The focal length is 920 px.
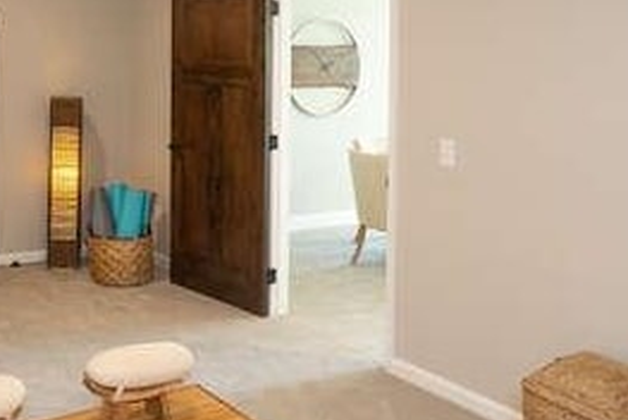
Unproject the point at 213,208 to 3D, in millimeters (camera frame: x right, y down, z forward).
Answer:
(-643, -5, 5830)

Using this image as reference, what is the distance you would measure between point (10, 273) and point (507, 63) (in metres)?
3.89

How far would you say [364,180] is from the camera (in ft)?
23.7

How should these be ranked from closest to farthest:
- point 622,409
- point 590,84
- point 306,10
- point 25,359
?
point 622,409 → point 590,84 → point 25,359 → point 306,10

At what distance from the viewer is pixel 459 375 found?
4.18 meters

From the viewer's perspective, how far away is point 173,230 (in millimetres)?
6256

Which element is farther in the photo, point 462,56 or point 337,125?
point 337,125

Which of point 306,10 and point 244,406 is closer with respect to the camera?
point 244,406

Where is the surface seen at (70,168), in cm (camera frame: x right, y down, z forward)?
(-175, -30, 649)

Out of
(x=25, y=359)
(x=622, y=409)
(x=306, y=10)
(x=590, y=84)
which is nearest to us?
(x=622, y=409)

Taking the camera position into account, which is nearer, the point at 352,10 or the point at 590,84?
the point at 590,84

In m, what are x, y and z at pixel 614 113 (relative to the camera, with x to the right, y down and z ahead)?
(1.07, -0.34, 3.49)

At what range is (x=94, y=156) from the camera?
271 inches

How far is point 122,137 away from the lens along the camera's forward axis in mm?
6987

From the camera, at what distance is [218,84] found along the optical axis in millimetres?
5728

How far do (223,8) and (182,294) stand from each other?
1821 millimetres

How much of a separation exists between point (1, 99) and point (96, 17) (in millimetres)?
948

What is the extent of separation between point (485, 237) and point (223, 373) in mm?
1395

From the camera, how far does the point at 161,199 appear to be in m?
6.56

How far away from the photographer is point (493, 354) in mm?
4018

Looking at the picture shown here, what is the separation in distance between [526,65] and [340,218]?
16.7 feet

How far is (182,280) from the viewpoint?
20.2 ft

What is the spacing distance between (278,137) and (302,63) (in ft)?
10.1
